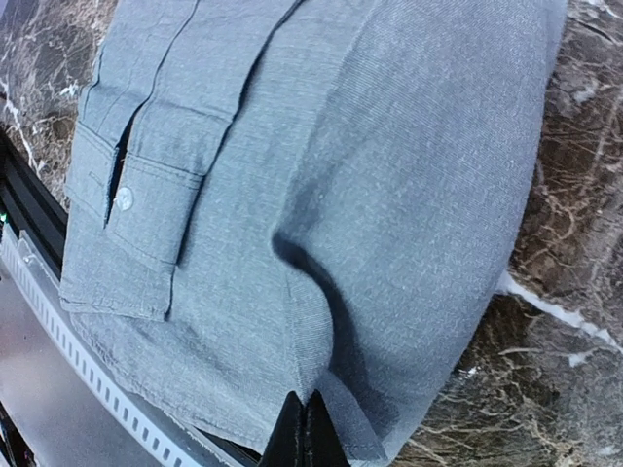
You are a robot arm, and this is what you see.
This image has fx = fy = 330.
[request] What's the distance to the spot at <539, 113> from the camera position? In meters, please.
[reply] 0.095 meters
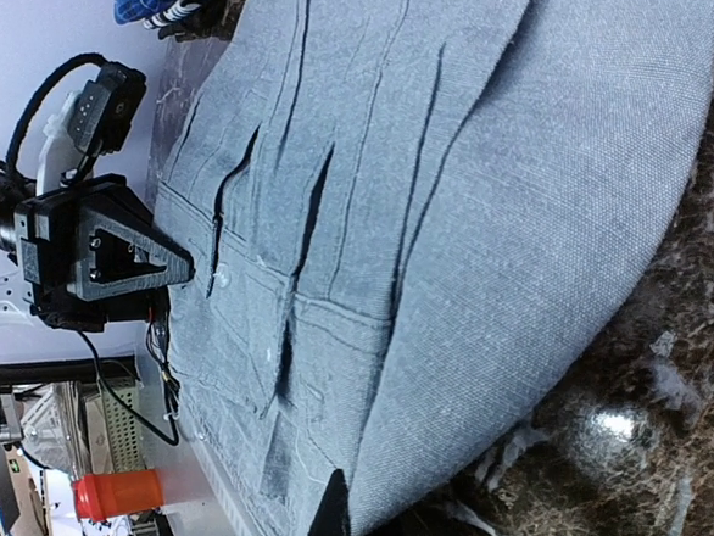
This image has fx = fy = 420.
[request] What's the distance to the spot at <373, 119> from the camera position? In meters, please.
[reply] 0.134 meters
